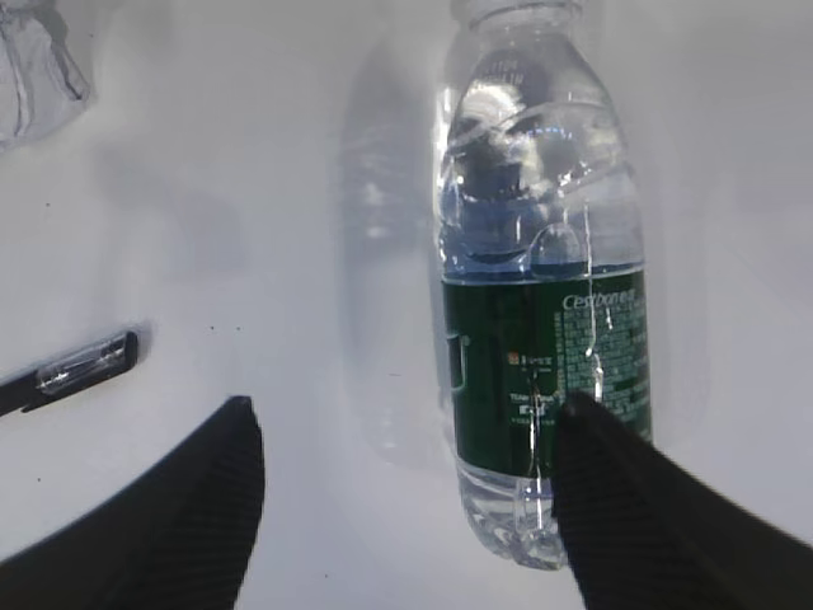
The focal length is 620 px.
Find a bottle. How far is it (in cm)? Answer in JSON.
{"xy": [540, 294], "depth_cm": 16.7}
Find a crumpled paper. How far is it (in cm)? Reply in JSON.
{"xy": [38, 62], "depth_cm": 20.6}
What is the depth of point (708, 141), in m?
0.22
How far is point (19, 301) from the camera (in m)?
0.23
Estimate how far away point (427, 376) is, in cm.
22.9
